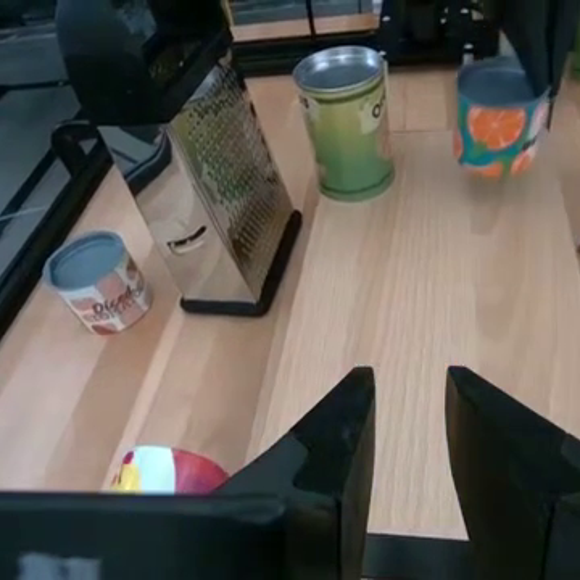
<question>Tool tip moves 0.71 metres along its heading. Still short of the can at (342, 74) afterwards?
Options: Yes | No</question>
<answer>No</answer>
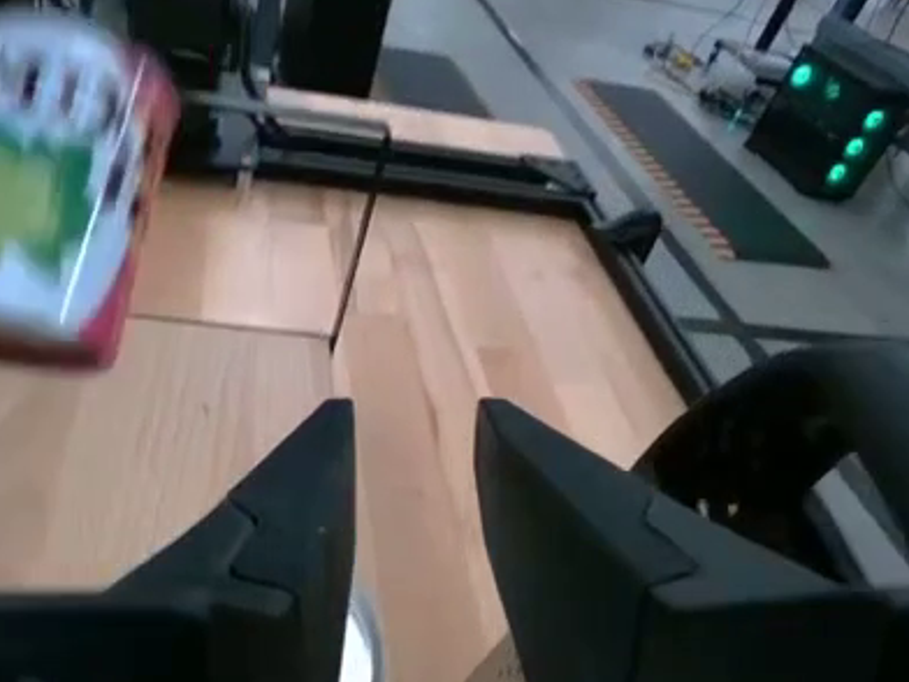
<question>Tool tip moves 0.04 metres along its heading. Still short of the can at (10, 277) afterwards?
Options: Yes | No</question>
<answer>Yes</answer>
